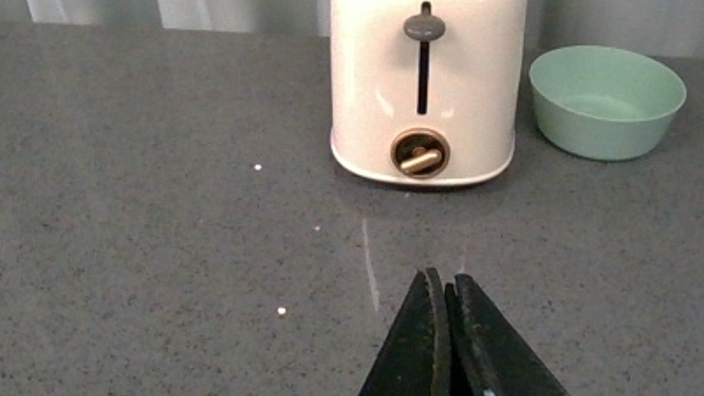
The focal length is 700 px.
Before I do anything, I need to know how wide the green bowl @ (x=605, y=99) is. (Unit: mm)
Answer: Around 113 millimeters, I'd say.
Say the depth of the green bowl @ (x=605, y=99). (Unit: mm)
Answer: Close to 604 millimeters.
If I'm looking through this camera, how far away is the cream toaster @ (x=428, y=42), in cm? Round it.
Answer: The cream toaster @ (x=428, y=42) sits about 42 centimeters away.
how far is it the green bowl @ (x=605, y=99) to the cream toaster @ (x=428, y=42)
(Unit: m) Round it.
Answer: ~0.25 meters
